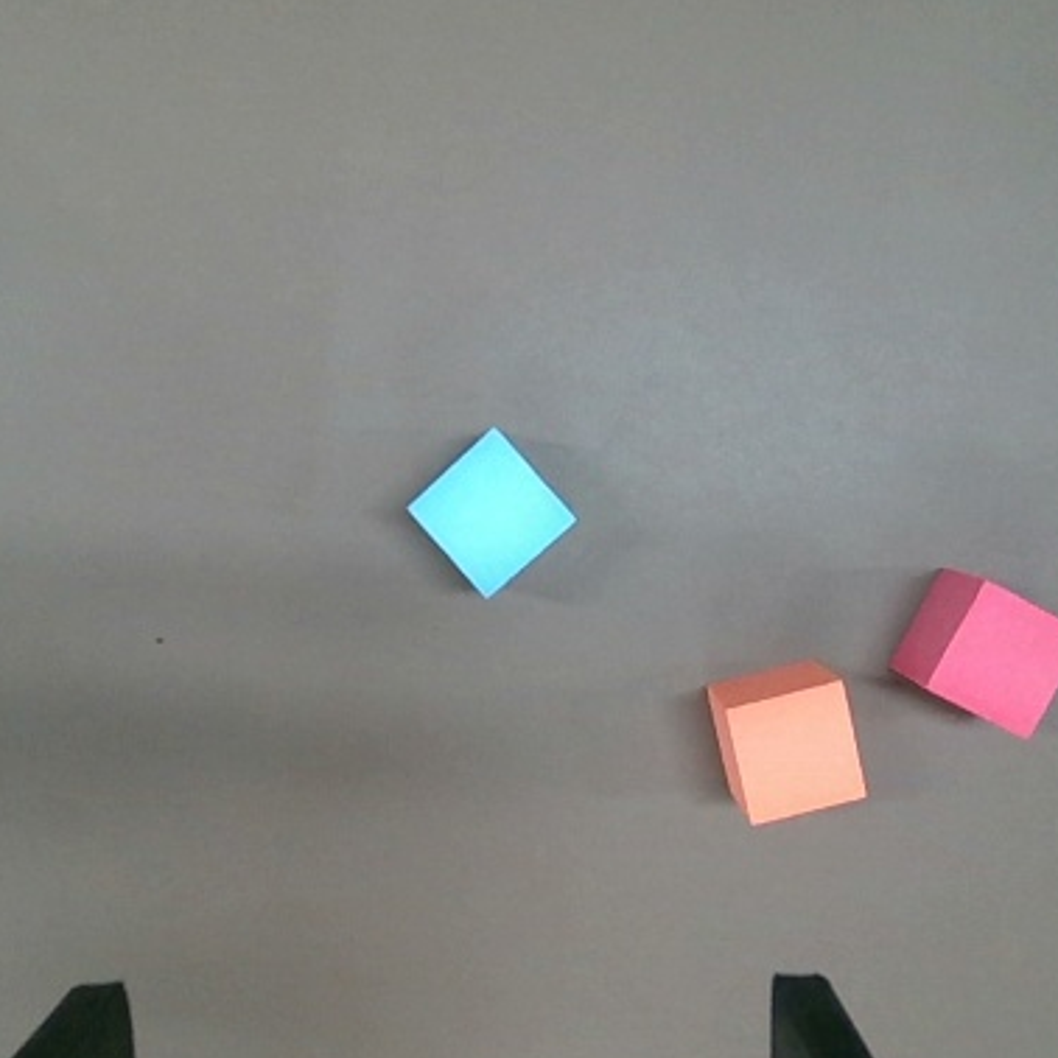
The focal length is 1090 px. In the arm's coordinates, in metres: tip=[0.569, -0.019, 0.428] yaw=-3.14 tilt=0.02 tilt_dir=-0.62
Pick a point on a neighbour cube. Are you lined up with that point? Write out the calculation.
Neighbour cube: pixel (787, 740)
Going straight down, the gripper lands at: (511, 631)
Offset right in the image ≈ 0.139 m
Offset up in the image ≈ -0.048 m
Image right, in the arm's axes = (cos(yaw), sin(yaw)) = (cos(-3.14), sin(-3.14)) = (-1.000, -0.002)
Image up, in the arm's axes = (-sin(yaw), cos(yaw)) = (0.002, -1.000)
Move = offset right × image right + offset up × image up = 0.139 × (-1.000, -0.002) + (-0.048) × (0.002, -1.000) = (-0.139, 0.048) m
Target = tip + move = (0.569, -0.019) + (-0.139, 0.048) = (0.430, 0.029) m
Distance to move = √((-0.139)² + 0.048²) = 0.147 m
Lined up (within 0.02 m)? 0.147 ≥ 0.02, so no
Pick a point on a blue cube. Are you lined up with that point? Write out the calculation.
Blue cube: pixel (491, 513)
Going straight down, the gripper lands at: (511, 631)
Offset right in the image ≈ -0.008 m
Offset up in the image ≈ 0.066 m
Image right, in the arm's axes = (cos(yaw), sin(yaw)) = (cos(-3.14), sin(-3.14)) = (-1.000, -0.002)
Image up, in the arm's axes = (-sin(yaw), cos(yaw)) = (0.002, -1.000)
Move = offset right × image right + offset up × image up = -0.008 × (-1.000, -0.002) + 0.066 × (0.002, -1.000) = (0.008, -0.066) m
Target = tip + move = (0.569, -0.019) + (0.008, -0.066) = (0.577, -0.085) m
Distance to move = √(0.008² + (-0.066)²) = 0.066 m
Lined up (within 0.02 m)? 0.066 ≥ 0.02, so no
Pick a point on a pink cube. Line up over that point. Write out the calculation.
Pink cube: pixel (981, 647)
Going straight down, the gripper lands at: (511, 631)
Offset right in the image ≈ 0.235 m
Offset up in the image ≈ -0.003 m
Image right, in the arm's axes = (cos(yaw), sin(yaw)) = (cos(-3.14), sin(-3.14)) = (-1.000, -0.002)
Image up, in the arm's axes = (-sin(yaw), cos(yaw)) = (0.002, -1.000)
Move = offset right × image right + offset up × image up = 0.235 × (-1.000, -0.002) + (-0.003) × (0.002, -1.000) = (-0.235, 0.003) m
Target = tip + move = (0.569, -0.019) + (-0.235, 0.003) = (0.334, -0.016) m
Distance to move = √((-0.235)² + 0.003²) = 0.235 m
Lined up to begin with (within 0.02 m)? 0.235 ≥ 0.02, so no
